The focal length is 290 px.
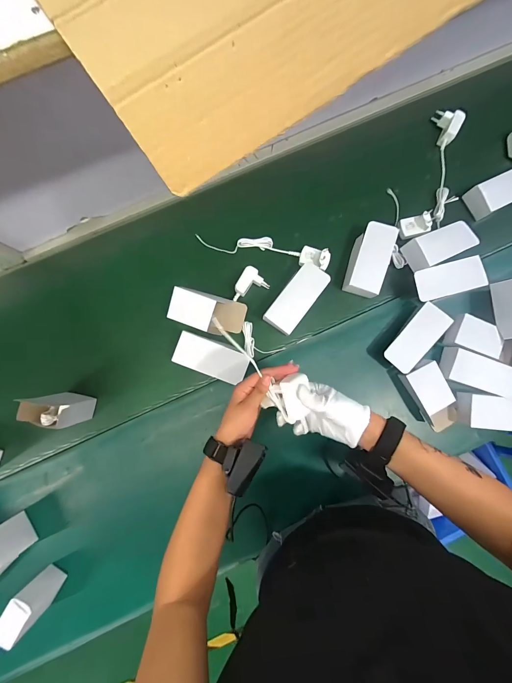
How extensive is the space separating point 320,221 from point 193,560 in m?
0.639

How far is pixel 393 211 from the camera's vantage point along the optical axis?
633mm

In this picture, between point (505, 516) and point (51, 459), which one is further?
point (51, 459)

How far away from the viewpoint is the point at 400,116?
644 millimetres

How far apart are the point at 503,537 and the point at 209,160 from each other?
467mm

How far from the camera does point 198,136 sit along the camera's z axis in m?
0.167

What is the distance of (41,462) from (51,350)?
48.8 centimetres

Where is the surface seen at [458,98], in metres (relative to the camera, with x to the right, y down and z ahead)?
(0.444, -0.534, 0.627)

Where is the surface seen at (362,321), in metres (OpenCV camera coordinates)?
(0.226, -0.042, 0.608)

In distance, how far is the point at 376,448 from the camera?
386 millimetres

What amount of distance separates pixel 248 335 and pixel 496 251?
0.571 m

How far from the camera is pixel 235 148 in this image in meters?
0.171

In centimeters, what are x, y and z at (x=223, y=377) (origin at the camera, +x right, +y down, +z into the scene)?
(-6.4, 7.1, 56.2)

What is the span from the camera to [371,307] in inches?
23.94

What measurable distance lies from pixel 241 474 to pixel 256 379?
0.422 ft

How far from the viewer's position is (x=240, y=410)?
40.7cm

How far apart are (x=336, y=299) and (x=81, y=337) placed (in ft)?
2.950

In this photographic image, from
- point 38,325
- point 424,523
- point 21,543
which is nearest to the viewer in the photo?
point 424,523

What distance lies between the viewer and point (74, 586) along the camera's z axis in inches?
22.66

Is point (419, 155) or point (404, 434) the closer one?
point (404, 434)

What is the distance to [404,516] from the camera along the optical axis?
46.8 centimetres

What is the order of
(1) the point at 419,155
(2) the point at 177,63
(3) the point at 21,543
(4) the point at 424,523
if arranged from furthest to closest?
(1) the point at 419,155, (3) the point at 21,543, (4) the point at 424,523, (2) the point at 177,63
